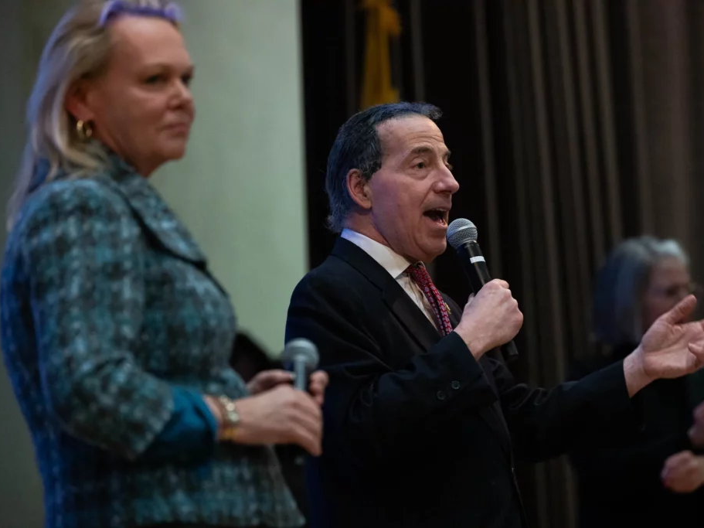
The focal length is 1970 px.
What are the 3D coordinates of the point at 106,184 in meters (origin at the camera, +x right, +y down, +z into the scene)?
(-0.36, -0.12, 2.92)

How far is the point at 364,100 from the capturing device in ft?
28.0

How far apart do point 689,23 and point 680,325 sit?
6239mm

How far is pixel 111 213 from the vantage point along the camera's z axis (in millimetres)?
2838

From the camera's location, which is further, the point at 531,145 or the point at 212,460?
the point at 531,145

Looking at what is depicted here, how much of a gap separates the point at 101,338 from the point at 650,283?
14.9 ft

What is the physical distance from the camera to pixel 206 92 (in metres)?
7.48

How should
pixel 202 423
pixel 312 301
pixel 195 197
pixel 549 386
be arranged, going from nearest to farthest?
1. pixel 202 423
2. pixel 312 301
3. pixel 195 197
4. pixel 549 386

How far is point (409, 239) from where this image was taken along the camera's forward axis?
4.04 m

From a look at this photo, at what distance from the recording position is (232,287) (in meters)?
7.45

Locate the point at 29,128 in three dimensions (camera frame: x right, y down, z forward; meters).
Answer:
(-0.51, -0.22, 3.15)

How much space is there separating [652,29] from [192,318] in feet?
25.0

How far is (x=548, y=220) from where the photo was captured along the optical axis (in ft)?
30.2

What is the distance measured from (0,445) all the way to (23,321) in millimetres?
3069

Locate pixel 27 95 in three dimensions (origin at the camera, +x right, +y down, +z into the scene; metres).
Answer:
(-1.04, -0.54, 6.30)

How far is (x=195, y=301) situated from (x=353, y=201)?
4.41 ft

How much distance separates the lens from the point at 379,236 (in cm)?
412

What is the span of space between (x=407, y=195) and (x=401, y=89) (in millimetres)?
4739

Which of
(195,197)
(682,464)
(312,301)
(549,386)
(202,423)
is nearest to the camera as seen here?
(202,423)

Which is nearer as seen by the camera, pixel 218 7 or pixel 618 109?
pixel 218 7

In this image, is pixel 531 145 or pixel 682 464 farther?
pixel 531 145

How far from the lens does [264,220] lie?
301 inches

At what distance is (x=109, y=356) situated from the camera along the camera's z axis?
2.65 metres
